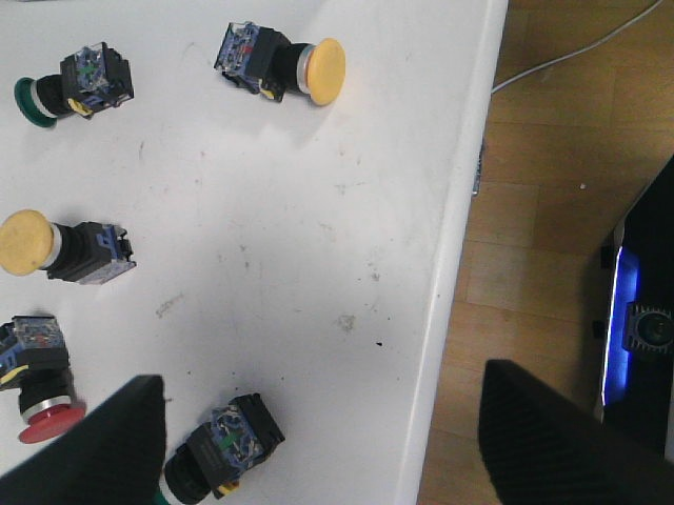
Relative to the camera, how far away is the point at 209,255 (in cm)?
34.7

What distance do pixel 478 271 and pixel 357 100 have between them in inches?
33.63

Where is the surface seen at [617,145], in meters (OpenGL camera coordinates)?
(0.592, 0.177, -1.100)

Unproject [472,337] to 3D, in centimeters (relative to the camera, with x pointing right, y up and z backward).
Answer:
(28.4, -22.7, -109.2)

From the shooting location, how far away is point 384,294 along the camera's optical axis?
30.6cm

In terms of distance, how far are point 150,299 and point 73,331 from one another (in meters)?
0.066

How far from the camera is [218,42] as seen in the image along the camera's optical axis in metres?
0.366

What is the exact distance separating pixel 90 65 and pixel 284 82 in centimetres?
14.9

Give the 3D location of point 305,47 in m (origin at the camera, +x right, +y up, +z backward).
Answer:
(-0.019, 0.108, -0.309)

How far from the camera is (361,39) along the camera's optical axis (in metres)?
0.331

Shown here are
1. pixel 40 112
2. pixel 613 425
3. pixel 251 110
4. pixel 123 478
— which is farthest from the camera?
pixel 613 425

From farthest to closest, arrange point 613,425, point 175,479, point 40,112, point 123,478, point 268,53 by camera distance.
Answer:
point 613,425 > point 40,112 > point 268,53 > point 175,479 > point 123,478

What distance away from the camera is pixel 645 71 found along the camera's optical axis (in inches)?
43.69

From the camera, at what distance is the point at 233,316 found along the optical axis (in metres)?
0.336

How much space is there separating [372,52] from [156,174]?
6.81 inches

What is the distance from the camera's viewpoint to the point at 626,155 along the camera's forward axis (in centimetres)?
109.1

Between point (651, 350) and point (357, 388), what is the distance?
24.89 inches

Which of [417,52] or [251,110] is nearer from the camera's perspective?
[417,52]

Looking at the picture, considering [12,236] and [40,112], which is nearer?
[12,236]

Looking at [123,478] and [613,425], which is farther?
[613,425]

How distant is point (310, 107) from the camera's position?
1.103 ft

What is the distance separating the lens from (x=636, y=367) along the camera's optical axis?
786 millimetres
